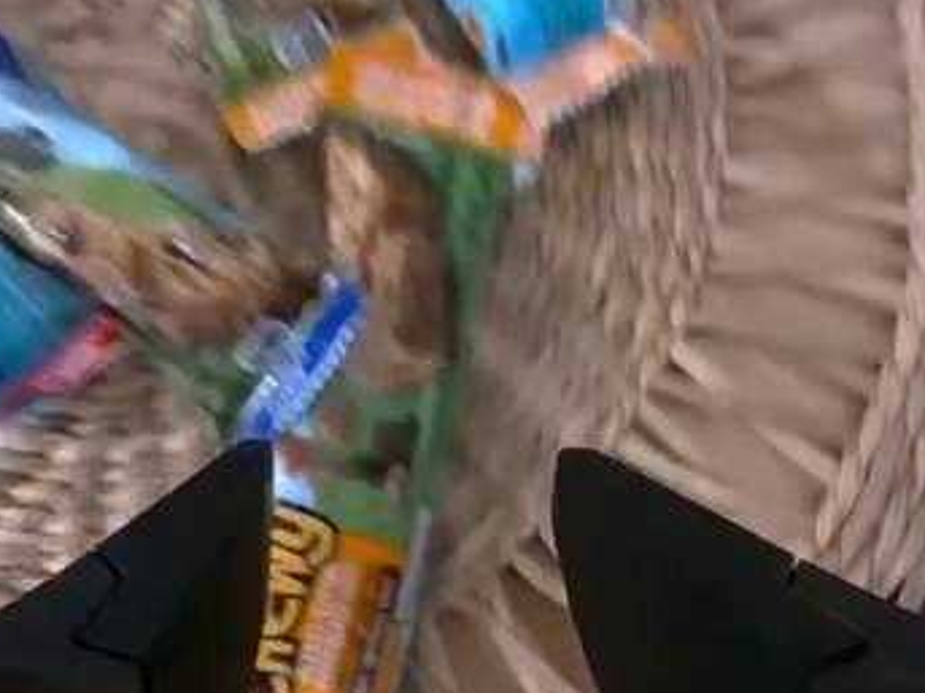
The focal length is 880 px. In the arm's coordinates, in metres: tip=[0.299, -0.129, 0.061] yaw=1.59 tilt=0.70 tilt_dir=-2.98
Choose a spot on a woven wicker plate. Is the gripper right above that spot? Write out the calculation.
Woven wicker plate: at (772, 314)
Going straight down, the gripper lands at: (447, 546)
Offset right in the image ≈ 0.068 m
Offset up in the image ≈ 0.045 m
Image right, in the arm's axes = (cos(yaw), sin(yaw)) = (cos(1.59), sin(1.59)) = (-0.019, 1.000)
Image up, in the arm's axes = (-sin(yaw), cos(yaw)) = (-1.000, -0.019)
Move = offset right × image right + offset up × image up = 0.068 × (-0.019, 1.000) + 0.045 × (-1.000, -0.019) = (-0.046, 0.067) m
New position = tip + move = (0.299, -0.129) + (-0.046, 0.067) = (0.253, -0.062) m
Length of the move = √((-0.046)² + 0.067²) = 0.081 m
Lined up (within 0.02 m)? 0.081 ≥ 0.02, so no
